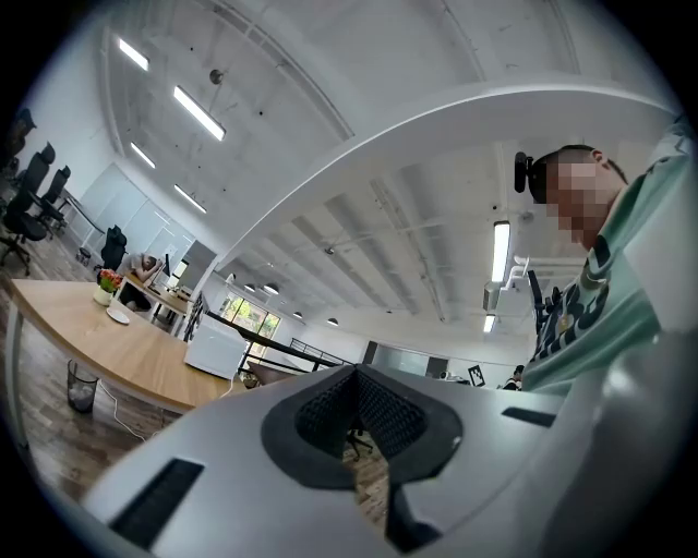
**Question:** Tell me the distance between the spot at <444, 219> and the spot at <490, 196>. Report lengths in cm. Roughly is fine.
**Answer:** That's roughly 76 centimeters.

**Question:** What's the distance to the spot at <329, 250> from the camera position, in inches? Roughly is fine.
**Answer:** 126 inches, roughly.

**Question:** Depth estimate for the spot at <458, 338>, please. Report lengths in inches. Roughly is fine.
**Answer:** The spot at <458, 338> sits about 194 inches away.

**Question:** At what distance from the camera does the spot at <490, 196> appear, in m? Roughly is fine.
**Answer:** It's roughly 1.67 meters from the lens.

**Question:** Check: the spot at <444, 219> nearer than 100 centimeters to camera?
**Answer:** No

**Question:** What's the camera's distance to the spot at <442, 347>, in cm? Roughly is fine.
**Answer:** Roughly 511 centimeters.

